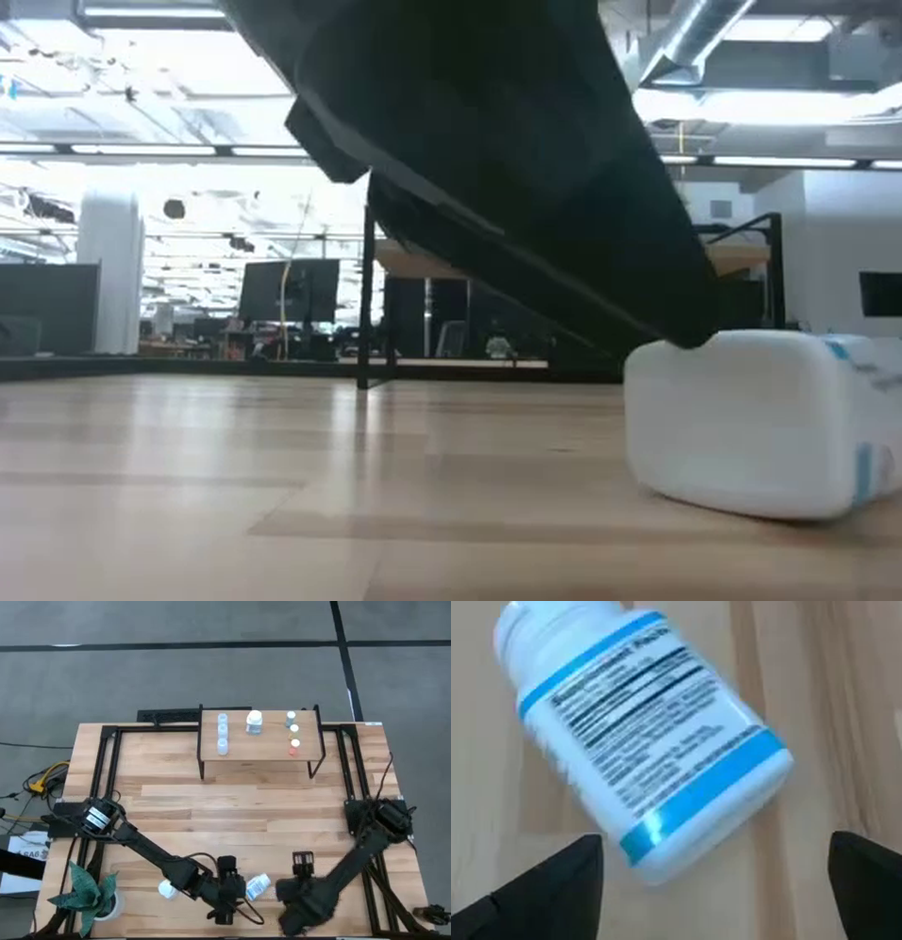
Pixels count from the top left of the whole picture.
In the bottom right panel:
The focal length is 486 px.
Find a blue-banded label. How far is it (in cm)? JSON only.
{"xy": [636, 736], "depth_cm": 11.3}
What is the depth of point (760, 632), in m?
0.174
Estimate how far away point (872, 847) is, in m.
0.095
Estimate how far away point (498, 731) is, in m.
0.159
